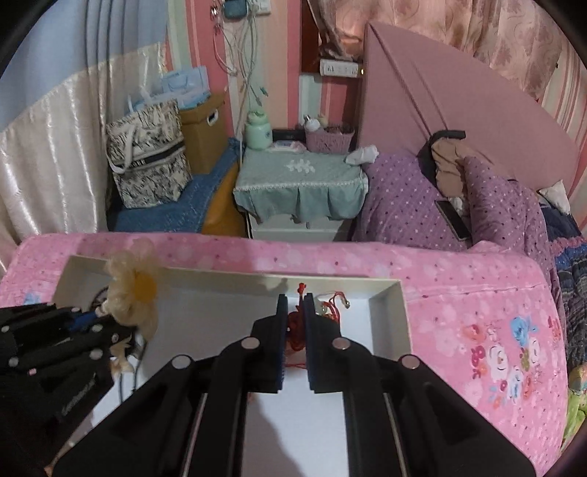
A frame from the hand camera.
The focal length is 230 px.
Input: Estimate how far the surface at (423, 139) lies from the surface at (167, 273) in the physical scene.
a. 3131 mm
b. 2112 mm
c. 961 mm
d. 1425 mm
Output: c. 961 mm
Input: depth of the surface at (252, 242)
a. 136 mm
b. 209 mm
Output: b. 209 mm
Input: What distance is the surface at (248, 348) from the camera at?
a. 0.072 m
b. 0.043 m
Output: a. 0.072 m
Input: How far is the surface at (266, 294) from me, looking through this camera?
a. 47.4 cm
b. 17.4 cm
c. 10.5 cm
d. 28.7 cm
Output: b. 17.4 cm
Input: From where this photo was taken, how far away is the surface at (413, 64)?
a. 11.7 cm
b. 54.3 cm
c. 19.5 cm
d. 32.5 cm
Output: b. 54.3 cm
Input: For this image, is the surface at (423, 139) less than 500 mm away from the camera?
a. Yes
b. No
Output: b. No
